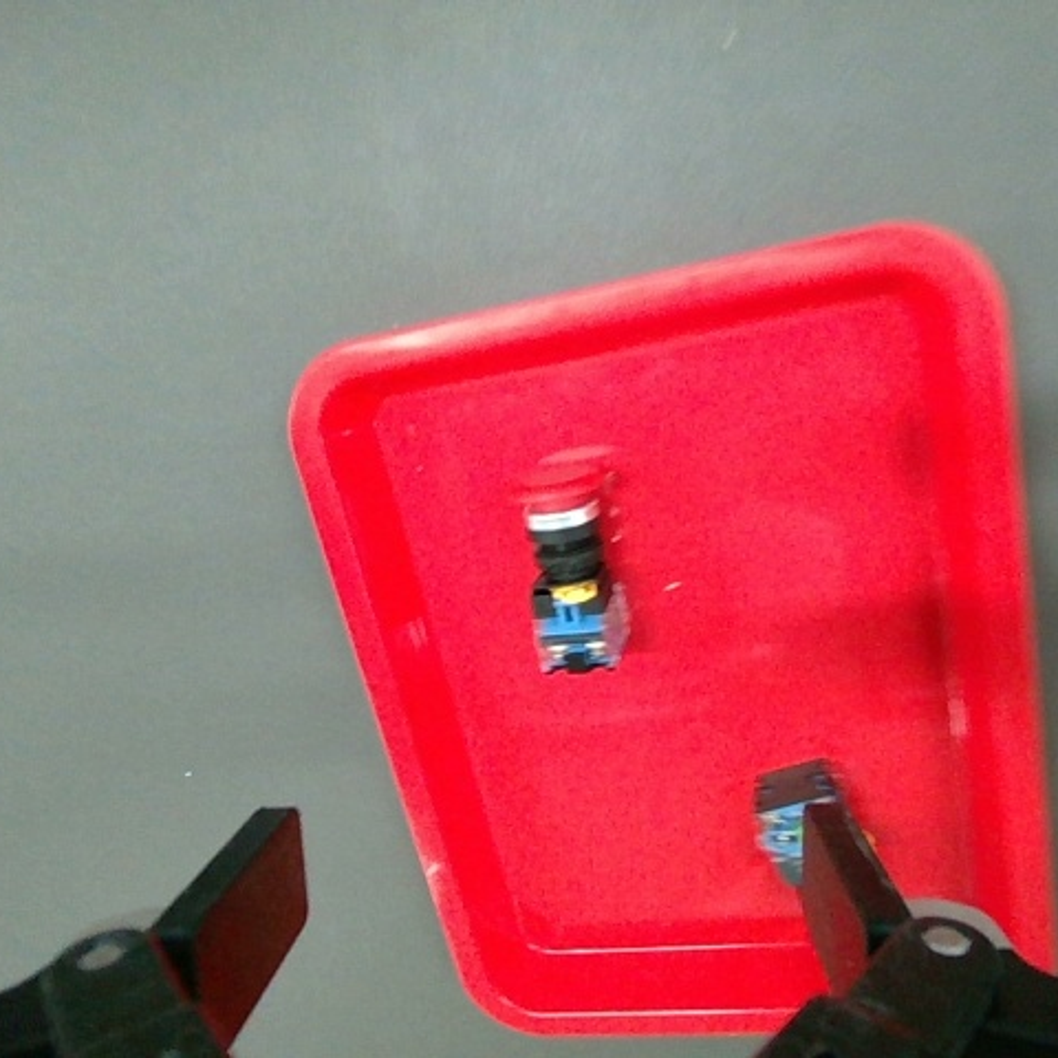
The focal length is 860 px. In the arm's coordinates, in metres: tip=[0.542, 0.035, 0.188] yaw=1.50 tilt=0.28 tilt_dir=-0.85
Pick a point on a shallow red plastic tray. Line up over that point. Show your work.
Shallow red plastic tray: at (796, 402)
Spot straight below the gripper: (680, 556)
Error right in the image ≈ 0.045 m
Error up in the image ≈ 0.063 m
Image right, in the arm's axes = (cos(yaw), sin(yaw)) = (cos(1.50), sin(1.50)) = (0.071, 0.997)
Image up, in the arm's axes = (-sin(yaw), cos(yaw)) = (-0.997, 0.071)
Move = error right × image right + error up × image up = 0.045 × (0.071, 0.997) + 0.063 × (-0.997, 0.071) = (-0.060, 0.049) m
New position = tip + move = (0.542, 0.035) + (-0.060, 0.049) = (0.482, 0.084) m
Distance to move = √((-0.060)² + 0.049²) = 0.077 m
Lined up before moving (within 0.02 m)? 0.077 ≥ 0.02, so no
